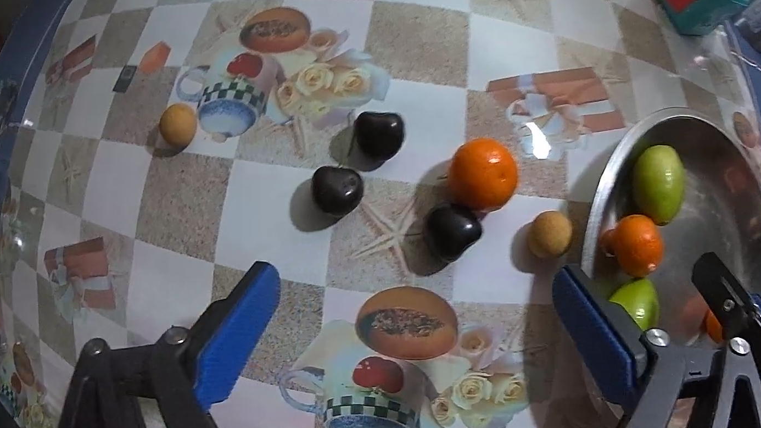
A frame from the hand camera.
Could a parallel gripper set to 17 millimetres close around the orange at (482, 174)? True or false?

False.

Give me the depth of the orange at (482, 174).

~156 millimetres.

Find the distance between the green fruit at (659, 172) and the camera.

~165 millimetres.

